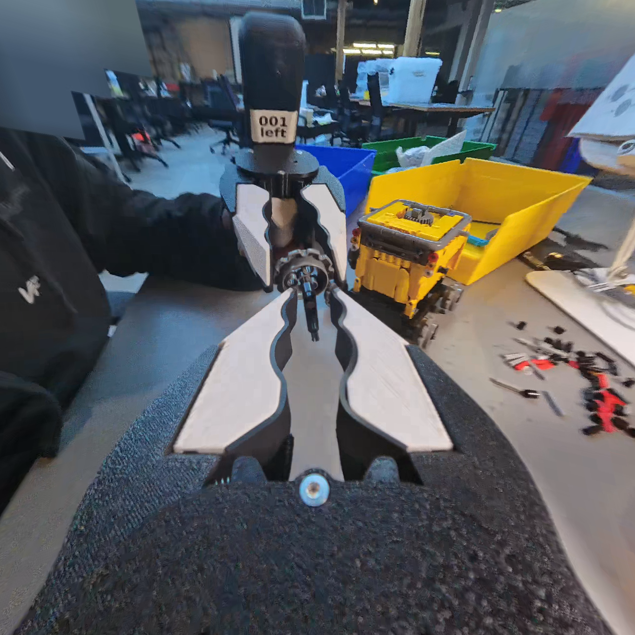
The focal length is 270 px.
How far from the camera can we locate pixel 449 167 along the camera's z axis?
0.53 m

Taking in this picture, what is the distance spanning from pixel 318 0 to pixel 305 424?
726.5 cm

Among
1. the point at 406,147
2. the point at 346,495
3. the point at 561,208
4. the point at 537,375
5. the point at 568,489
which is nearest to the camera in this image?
the point at 346,495

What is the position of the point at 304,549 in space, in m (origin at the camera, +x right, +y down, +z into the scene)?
(-0.002, 0.038, 0.044)

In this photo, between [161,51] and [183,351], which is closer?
[183,351]

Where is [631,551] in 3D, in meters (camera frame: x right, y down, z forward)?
(0.189, 0.141, 0.160)

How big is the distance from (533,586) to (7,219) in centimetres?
34.3

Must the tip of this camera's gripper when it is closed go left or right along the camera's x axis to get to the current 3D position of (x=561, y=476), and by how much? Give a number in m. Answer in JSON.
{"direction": "right", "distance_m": 0.175}

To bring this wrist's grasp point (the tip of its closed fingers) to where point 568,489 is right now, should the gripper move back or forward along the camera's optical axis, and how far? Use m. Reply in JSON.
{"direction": "forward", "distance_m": 0.032}

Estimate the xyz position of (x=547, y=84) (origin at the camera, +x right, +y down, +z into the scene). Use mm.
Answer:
(3154, -3204, 3658)

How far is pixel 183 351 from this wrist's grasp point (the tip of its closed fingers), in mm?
193

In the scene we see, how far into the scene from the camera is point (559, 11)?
3416 mm

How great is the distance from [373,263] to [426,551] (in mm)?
252

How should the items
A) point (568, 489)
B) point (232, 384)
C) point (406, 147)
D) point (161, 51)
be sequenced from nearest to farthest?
point (232, 384), point (568, 489), point (406, 147), point (161, 51)

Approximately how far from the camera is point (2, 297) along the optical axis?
0.646 feet

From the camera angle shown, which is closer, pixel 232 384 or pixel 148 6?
pixel 232 384

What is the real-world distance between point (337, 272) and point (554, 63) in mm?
5676

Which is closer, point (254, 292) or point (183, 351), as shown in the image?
point (183, 351)

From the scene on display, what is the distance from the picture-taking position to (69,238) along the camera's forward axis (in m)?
0.27

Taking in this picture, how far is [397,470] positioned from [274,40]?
0.25 m

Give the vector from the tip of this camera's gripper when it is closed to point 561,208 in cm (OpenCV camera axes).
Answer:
(38.5, -15.8, 26.7)

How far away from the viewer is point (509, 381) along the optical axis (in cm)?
25.3

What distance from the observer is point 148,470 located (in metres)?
0.06

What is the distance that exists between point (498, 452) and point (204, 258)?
14.10 inches

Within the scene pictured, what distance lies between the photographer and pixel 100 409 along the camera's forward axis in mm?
225

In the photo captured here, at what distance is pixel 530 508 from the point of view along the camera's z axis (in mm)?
53

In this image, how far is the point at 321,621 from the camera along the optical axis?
0.04 m
